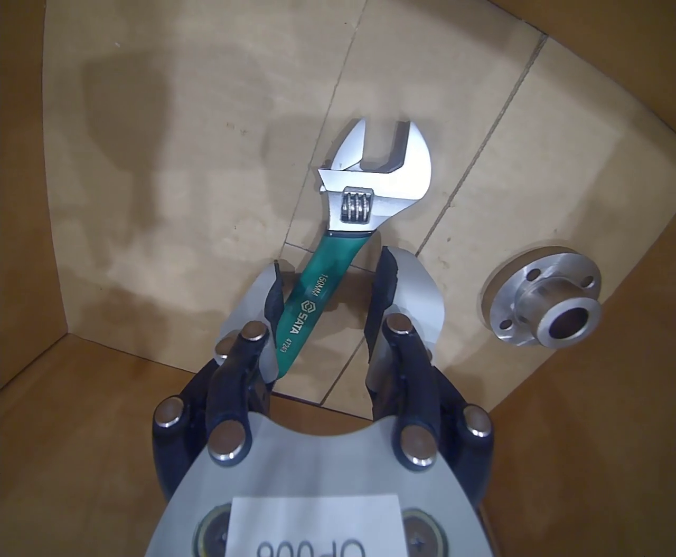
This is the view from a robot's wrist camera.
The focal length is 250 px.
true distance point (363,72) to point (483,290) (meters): 0.11
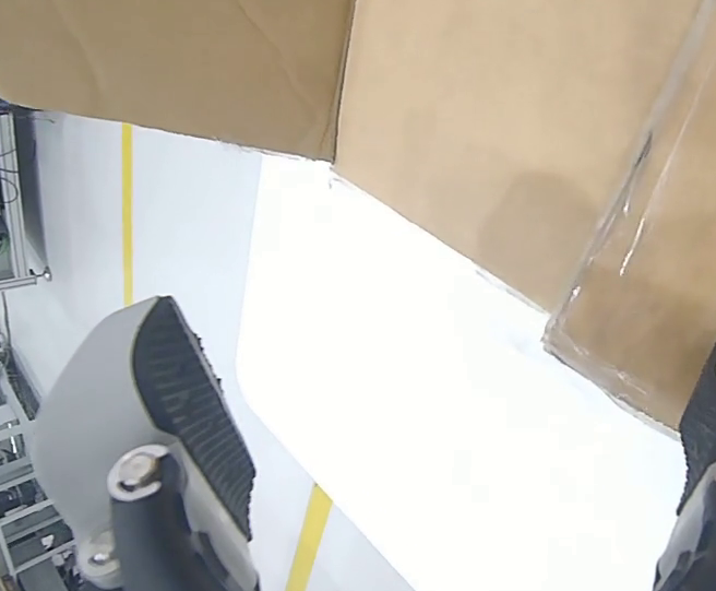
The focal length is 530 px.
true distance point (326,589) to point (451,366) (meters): 1.84
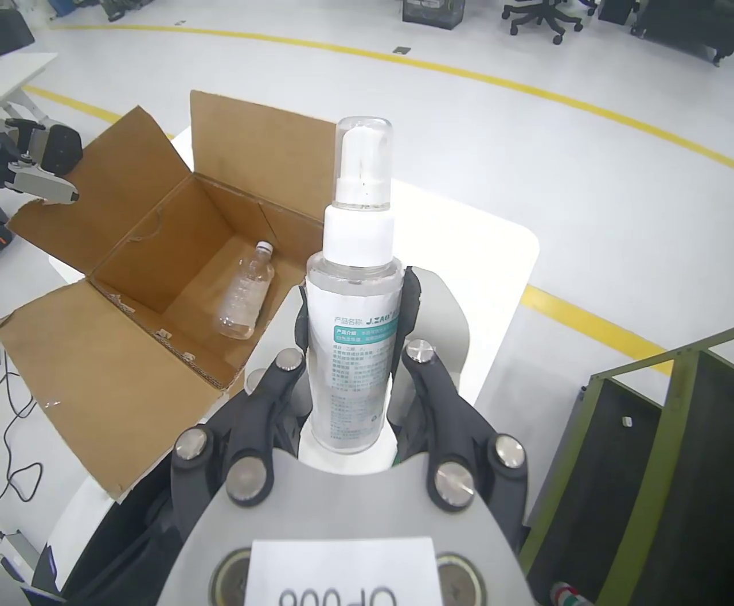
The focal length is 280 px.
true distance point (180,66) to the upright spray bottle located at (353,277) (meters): 3.32
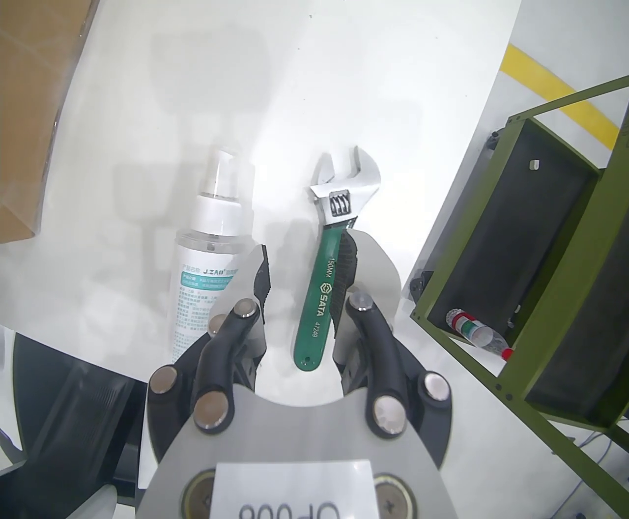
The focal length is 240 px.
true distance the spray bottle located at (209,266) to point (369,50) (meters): 0.16
